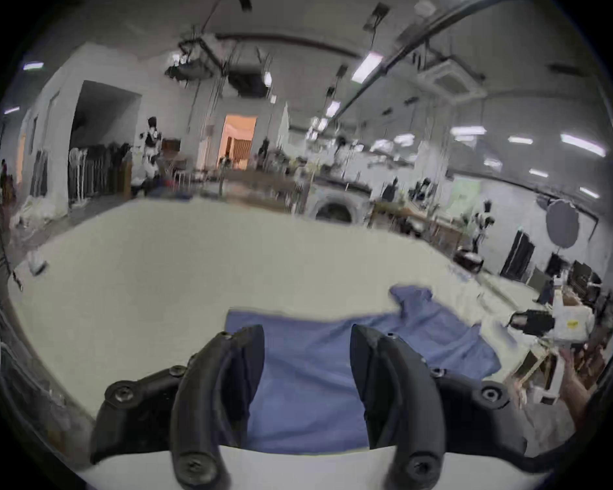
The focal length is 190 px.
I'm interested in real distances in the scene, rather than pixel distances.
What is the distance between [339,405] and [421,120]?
8843mm

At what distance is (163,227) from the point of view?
542 mm

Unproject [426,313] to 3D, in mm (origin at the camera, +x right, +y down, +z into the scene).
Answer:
(346, 199, 439)

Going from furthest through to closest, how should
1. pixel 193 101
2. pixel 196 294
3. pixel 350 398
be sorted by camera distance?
pixel 193 101 > pixel 196 294 > pixel 350 398

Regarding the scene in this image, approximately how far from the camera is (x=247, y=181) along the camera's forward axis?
62.16 inches

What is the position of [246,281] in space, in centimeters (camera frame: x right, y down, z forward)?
(-14.6, 9.1, 43.6)

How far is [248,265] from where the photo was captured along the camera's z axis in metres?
0.50

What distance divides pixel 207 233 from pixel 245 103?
6.65m

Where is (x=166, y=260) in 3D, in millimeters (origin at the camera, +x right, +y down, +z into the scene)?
(-373, 41, 402)

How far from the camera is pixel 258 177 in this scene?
154.6 centimetres

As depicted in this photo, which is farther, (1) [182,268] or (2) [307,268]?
(2) [307,268]

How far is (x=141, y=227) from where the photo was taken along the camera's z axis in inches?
19.42

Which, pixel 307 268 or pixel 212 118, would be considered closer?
pixel 307 268

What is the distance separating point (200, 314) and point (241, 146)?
6.60 metres

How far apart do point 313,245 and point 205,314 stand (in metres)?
0.52

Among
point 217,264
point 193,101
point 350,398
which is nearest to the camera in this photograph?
point 350,398

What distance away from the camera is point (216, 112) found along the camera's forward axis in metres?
4.77

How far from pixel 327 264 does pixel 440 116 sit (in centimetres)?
814.6

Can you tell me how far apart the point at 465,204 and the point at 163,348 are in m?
5.97

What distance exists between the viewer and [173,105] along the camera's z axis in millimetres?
3375

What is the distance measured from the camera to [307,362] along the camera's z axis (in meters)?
0.27

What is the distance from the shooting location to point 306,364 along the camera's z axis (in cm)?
26.8

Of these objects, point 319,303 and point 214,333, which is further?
point 319,303
